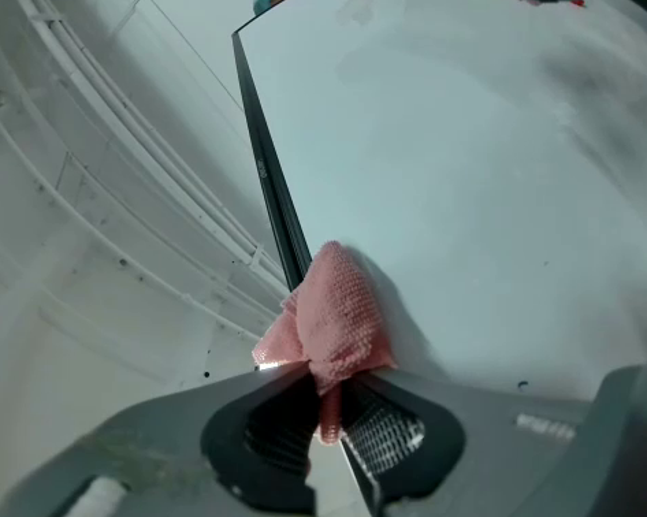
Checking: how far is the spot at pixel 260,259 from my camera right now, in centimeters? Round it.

Around 186 cm.

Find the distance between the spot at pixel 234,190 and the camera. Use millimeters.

Around 1862 mm.

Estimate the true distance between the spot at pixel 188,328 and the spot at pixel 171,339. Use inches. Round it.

Roughly 8 in in a straight line.

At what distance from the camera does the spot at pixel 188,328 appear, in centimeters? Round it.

Depth: 180 cm.

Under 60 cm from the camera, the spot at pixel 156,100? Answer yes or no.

No.

